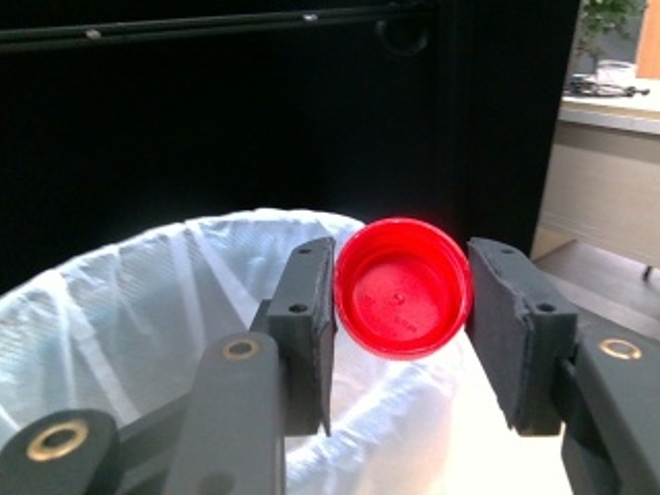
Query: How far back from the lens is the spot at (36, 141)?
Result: about 1.091 meters
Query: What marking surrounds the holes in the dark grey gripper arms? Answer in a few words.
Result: brass-coloured rings
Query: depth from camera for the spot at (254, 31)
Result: about 1.233 meters
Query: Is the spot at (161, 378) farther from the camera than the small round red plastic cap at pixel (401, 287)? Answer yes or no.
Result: yes
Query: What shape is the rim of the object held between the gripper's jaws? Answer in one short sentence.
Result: Its rim is round.
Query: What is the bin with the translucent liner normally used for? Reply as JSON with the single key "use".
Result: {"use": "holding rubbish"}
